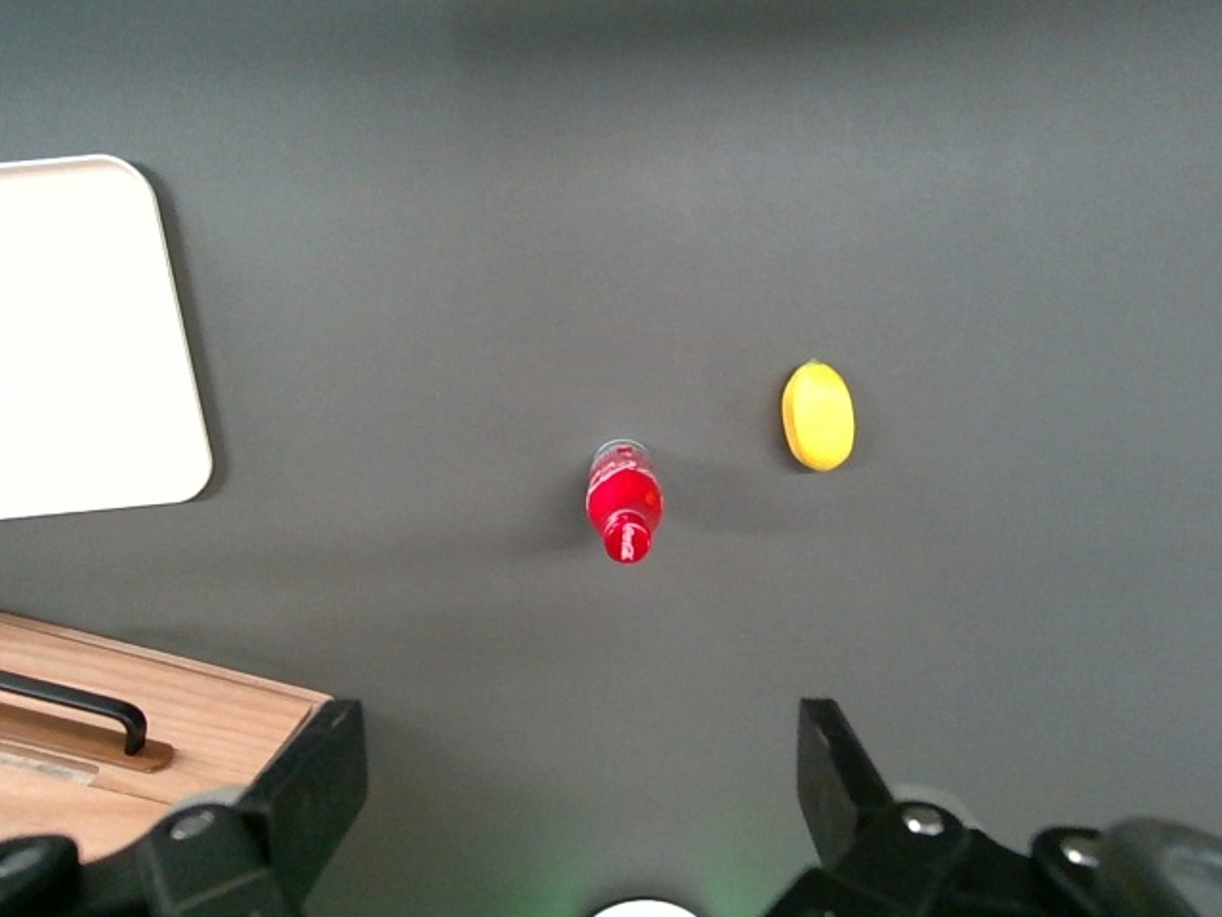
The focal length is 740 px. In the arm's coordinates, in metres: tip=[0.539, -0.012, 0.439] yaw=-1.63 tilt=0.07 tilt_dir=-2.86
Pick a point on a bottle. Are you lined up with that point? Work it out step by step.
Bottle: at (625, 501)
Spot straight below the gripper: (596, 416)
Error right in the image ≈ 0.018 m
Error up in the image ≈ -0.031 m
Image right, in the arm's axes = (cos(yaw), sin(yaw)) = (cos(-1.63), sin(-1.63)) = (-0.059, -0.998)
Image up, in the arm's axes = (-sin(yaw), cos(yaw)) = (0.998, -0.059)
Move = error right × image right + error up × image up = 0.018 × (-0.059, -0.998) + (-0.031) × (0.998, -0.059) = (-0.032, -0.016) m
Goal = tip + move = (0.539, -0.012) + (-0.032, -0.016) = (0.507, -0.028) m
Length of the move = √((-0.032)² + (-0.016)²) = 0.036 m
Lined up (within 0.02 m)? 0.036 ≥ 0.02, so no
